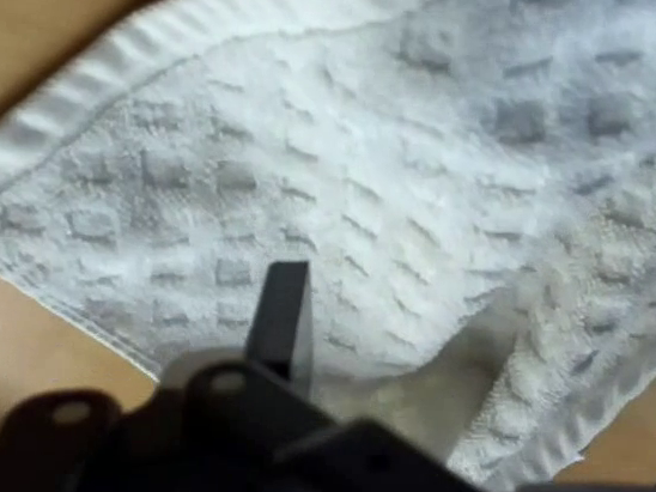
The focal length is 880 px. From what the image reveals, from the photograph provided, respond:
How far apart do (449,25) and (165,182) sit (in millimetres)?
90

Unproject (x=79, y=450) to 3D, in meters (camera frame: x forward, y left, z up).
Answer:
(0.104, 0.028, -0.023)

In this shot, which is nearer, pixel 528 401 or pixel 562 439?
pixel 528 401

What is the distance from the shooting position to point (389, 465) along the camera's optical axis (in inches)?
3.66

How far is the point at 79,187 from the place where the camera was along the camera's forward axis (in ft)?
0.740

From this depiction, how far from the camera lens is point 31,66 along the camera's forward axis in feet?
0.652

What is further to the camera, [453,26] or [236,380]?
[453,26]

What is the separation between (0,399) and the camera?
0.278 metres

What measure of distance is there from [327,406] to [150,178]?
0.111 m

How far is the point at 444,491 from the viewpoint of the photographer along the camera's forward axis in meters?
0.089

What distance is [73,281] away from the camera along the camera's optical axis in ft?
0.815

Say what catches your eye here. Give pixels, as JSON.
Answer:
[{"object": "towel", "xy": [381, 166]}]

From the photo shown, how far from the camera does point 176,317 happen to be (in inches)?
10.48

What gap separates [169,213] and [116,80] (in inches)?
1.89

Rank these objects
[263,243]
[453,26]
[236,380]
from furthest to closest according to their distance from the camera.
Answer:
[263,243], [453,26], [236,380]

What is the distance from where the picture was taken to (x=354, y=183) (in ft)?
0.728

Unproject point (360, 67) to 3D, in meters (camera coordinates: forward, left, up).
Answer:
(0.181, -0.007, 0.037)

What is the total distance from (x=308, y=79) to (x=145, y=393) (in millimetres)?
140
